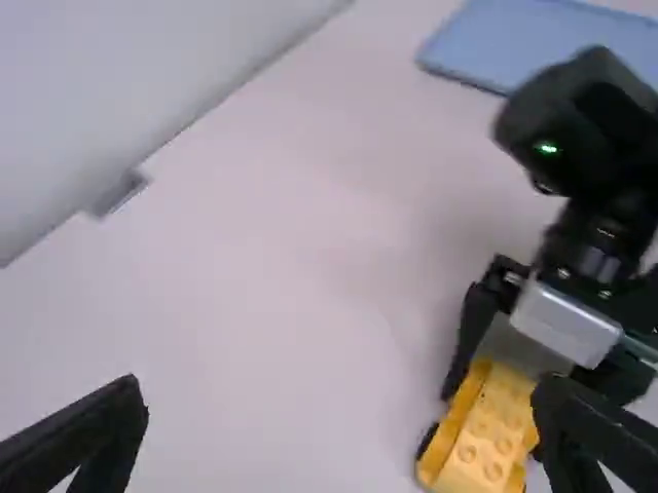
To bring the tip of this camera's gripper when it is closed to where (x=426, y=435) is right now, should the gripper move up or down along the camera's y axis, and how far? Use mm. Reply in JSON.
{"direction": "down", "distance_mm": 92}

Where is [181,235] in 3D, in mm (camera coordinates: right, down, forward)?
(-146, -14, 375)

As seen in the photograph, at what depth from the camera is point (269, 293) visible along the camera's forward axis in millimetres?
337

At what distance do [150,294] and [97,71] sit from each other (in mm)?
222

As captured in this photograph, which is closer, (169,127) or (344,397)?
(344,397)

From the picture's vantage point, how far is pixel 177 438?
10.75 inches

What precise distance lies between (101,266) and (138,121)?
17.4 centimetres

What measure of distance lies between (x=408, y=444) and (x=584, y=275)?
0.513ft

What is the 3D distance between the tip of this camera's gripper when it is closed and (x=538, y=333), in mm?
140

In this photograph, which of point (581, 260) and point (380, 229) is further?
point (380, 229)

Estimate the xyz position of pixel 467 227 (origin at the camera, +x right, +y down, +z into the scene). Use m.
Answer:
(0.121, -0.022, 0.375)

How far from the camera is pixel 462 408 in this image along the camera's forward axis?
0.851 feet

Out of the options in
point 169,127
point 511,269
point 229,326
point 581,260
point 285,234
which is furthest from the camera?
point 169,127

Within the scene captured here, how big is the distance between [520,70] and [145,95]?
1.498ft

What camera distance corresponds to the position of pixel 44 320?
1.069ft

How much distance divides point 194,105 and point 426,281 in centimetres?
35.4

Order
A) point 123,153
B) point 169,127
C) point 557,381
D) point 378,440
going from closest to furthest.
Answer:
point 557,381
point 378,440
point 123,153
point 169,127

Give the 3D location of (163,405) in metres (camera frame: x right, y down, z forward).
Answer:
(-0.125, 0.111, 0.286)

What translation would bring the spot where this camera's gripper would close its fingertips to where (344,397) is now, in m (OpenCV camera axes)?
(0.005, 0.072, 0.193)

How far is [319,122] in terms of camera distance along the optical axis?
46.7cm

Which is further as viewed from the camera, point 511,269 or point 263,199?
point 263,199

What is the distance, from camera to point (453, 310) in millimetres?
327

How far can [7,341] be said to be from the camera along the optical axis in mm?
316

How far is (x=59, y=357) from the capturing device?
1.008 ft

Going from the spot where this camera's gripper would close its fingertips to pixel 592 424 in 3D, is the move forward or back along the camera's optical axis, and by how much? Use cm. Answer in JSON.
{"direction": "back", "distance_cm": 2.2}

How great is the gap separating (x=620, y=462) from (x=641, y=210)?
17.8cm

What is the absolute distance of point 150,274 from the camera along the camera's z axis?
1.147 feet
